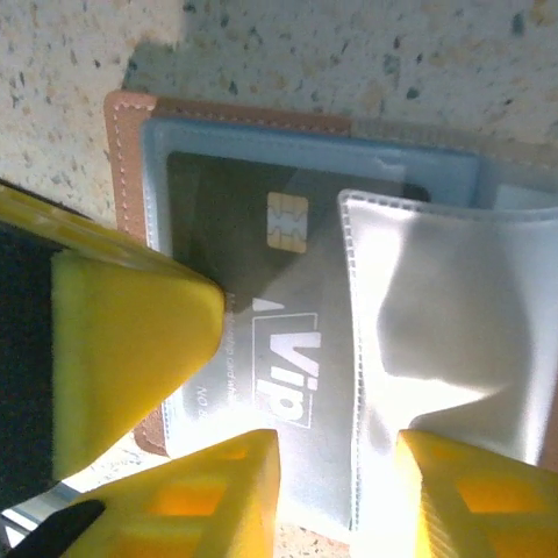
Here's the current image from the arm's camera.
- To set a sponge in the same half of the image as the glaring sleeve at (469, 314), should the robot put it in the right or left half?
- right
- Which of the two gets the smaller horizontal pixel coordinate, the dark credit card at (265, 302) or the glaring sleeve at (469, 314)?
- the dark credit card
